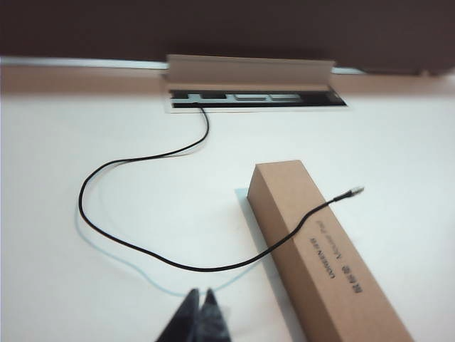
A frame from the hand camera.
Horizontally speaking, is the cardboard box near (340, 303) right of the tool tip? Yes or no?
Answer: yes
Find the depth of the cardboard box. Reply in plain English.
Answer: Roughly 29.5 centimeters from the viewpoint.
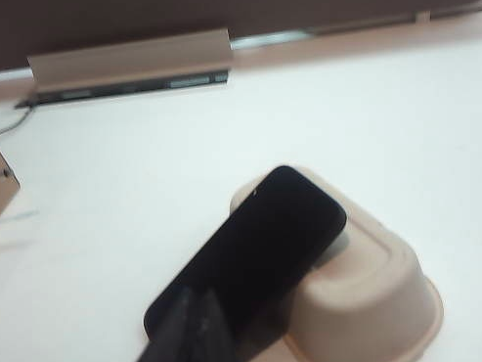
Horizontally speaking, is the phone near (273, 238) right of the tool tip? Yes or no?
Answer: yes
Find the depth of the phone near (273, 238). Reply in plain English.
Answer: Roughly 30.5 centimeters from the viewpoint.
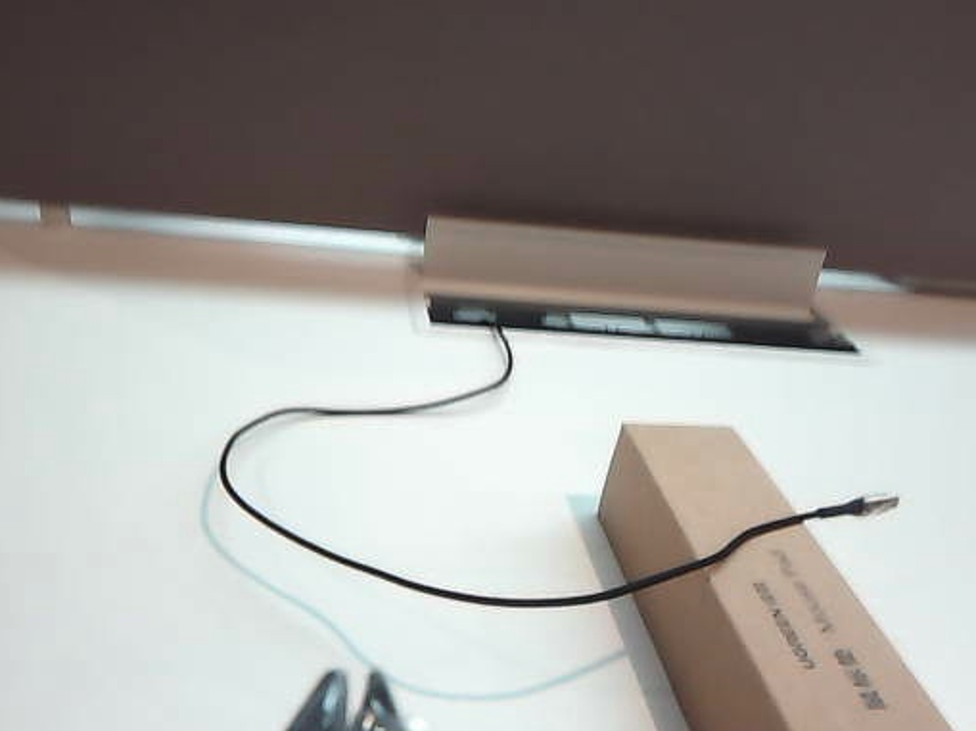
Horizontally speaking, is the cardboard box near (810, 716) right of the tool tip? Yes or no?
Answer: yes
Find the depth of the cardboard box near (810, 716). Reply in plain English.
Answer: Roughly 31.6 centimeters from the viewpoint.
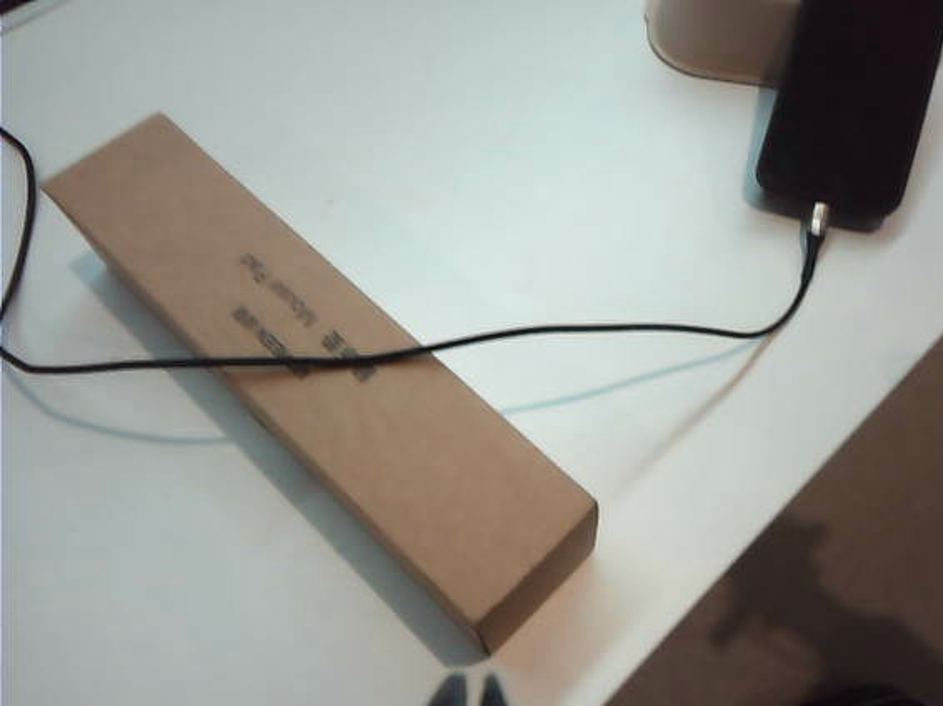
Horizontally speaking, is the phone right of the tool tip? Yes or no?
Answer: yes
Find the depth of the phone. Reply in plain English.
Answer: Roughly 42.2 centimeters from the viewpoint.
